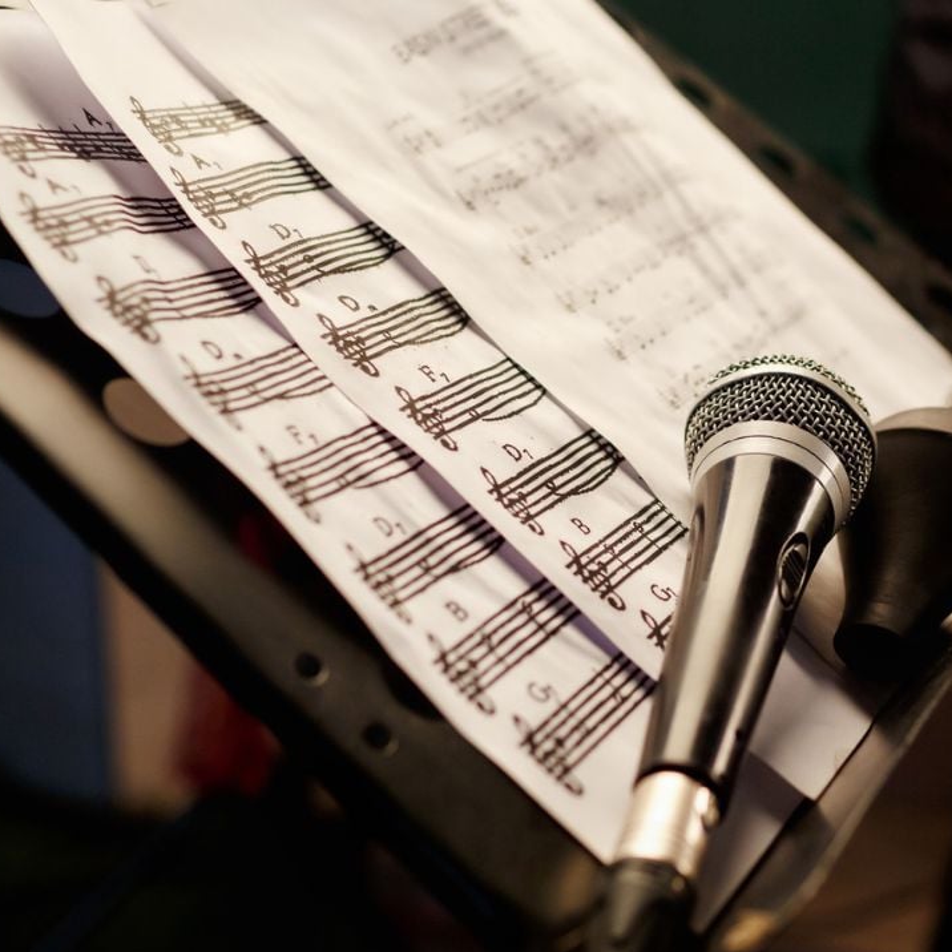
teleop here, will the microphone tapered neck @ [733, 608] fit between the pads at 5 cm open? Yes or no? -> yes
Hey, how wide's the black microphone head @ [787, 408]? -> about 5.3 cm
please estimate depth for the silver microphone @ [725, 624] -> about 51.5 cm
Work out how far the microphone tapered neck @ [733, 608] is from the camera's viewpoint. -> about 51.9 cm
